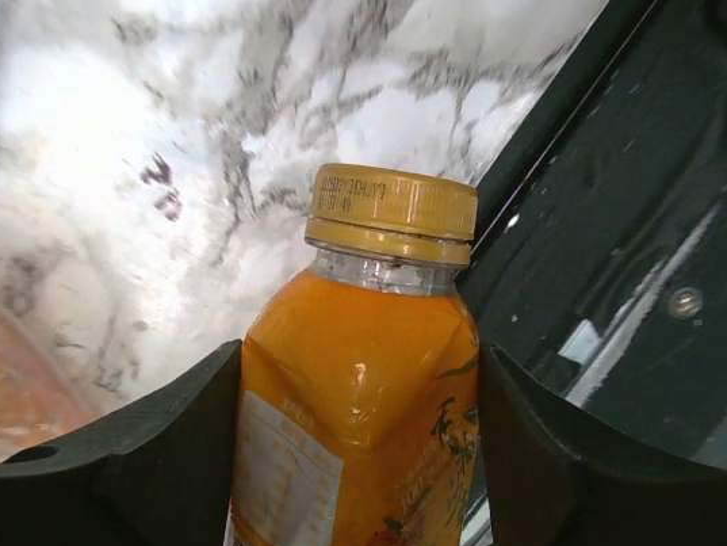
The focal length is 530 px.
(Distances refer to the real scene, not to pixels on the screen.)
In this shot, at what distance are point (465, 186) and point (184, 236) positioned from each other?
0.358 feet

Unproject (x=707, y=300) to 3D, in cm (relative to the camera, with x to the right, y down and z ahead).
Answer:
(13.4, 1.0, 19.9)

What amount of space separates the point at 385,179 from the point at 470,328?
4.1cm

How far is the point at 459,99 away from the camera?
0.610 feet

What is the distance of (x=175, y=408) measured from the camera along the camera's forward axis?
3.55 inches

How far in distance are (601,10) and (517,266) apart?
0.094 meters

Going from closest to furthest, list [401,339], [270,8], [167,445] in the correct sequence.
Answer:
[167,445], [401,339], [270,8]

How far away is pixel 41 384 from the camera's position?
0.568 ft

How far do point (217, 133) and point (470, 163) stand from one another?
88 mm

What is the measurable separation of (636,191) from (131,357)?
19.5 cm

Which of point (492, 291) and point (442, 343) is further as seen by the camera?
point (492, 291)

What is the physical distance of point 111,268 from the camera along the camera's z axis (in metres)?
0.189

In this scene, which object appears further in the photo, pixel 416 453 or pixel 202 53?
pixel 202 53

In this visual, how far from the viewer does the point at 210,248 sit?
189 mm

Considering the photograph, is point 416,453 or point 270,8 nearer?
point 416,453

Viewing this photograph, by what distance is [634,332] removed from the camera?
0.656 ft

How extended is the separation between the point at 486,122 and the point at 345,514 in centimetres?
13.9

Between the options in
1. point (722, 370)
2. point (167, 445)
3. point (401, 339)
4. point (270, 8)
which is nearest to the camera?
point (167, 445)

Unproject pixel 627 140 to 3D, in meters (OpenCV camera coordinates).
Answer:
(0.097, -0.049, 0.190)

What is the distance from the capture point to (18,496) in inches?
1.57

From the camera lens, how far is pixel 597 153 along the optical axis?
19.1 centimetres

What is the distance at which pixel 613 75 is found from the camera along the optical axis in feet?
0.614

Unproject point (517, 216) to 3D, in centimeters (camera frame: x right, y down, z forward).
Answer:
(5.7, -2.1, 19.4)
